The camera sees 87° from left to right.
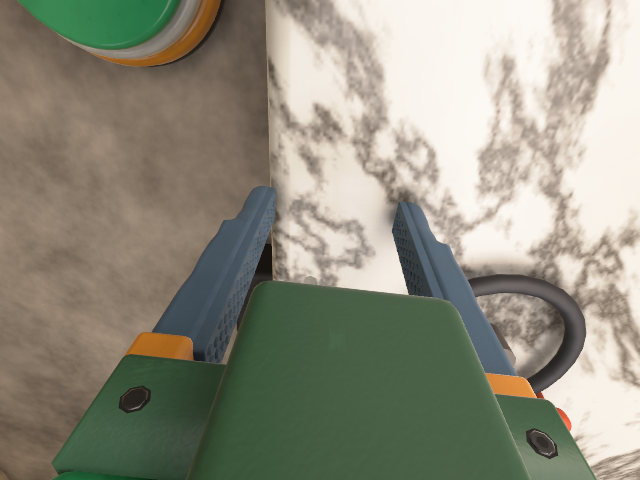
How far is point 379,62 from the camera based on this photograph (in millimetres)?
137

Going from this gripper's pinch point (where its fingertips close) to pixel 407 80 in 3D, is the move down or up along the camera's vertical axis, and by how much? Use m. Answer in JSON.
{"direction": "up", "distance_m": 0.051}

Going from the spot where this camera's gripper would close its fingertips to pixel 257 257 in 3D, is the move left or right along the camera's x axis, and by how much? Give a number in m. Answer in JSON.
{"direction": "left", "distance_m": 0.032}

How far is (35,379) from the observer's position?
144.9cm

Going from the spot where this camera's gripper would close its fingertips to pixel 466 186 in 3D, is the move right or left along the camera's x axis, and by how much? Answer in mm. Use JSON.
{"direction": "right", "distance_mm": 63}

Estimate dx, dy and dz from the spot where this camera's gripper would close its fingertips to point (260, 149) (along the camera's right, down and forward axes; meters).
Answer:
(-0.172, -0.235, 0.766)

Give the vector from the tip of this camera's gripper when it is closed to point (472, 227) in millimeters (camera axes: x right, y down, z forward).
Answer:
(71, 9, 6)

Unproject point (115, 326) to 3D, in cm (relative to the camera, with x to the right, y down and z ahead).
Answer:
(-77.7, 32.9, 128.2)

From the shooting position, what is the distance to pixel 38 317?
126.6 cm

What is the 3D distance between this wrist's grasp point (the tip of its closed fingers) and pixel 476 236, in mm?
76

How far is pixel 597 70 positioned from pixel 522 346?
0.520ft

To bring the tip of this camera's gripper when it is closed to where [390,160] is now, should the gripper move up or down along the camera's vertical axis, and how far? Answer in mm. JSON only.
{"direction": "up", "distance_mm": 22}

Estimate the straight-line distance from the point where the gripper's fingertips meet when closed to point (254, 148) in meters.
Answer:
0.822

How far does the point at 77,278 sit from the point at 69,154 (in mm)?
455

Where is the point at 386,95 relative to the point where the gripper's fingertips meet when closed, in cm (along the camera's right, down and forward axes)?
(2.1, -4.6, -2.5)

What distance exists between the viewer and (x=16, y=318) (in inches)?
50.05

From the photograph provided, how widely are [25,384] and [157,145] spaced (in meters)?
1.329

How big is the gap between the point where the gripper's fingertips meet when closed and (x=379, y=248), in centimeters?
3.4

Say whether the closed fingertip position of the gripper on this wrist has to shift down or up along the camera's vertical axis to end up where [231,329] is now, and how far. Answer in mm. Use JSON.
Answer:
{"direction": "down", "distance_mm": 42}

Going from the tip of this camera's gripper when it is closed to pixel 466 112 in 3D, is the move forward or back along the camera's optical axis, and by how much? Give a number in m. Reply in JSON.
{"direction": "back", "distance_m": 0.022}
